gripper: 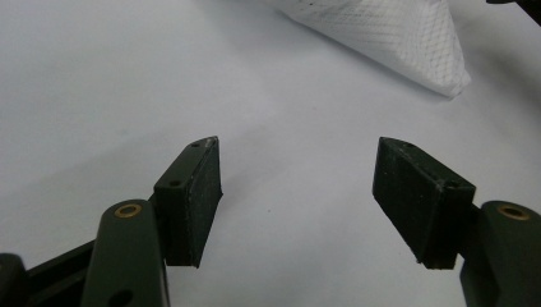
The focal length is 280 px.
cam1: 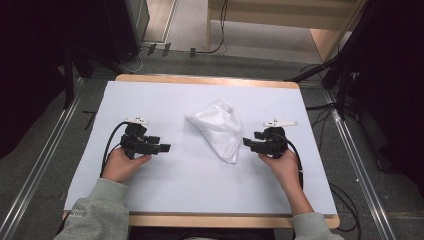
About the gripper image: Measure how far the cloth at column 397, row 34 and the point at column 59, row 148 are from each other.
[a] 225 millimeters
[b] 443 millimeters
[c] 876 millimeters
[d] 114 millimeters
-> a
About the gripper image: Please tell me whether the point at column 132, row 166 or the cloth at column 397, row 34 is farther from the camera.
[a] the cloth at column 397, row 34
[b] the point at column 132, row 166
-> a
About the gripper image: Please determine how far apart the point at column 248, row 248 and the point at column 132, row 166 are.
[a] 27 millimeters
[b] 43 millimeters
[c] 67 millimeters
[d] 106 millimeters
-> c
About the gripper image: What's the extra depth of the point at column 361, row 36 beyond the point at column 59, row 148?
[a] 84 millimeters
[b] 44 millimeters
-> a
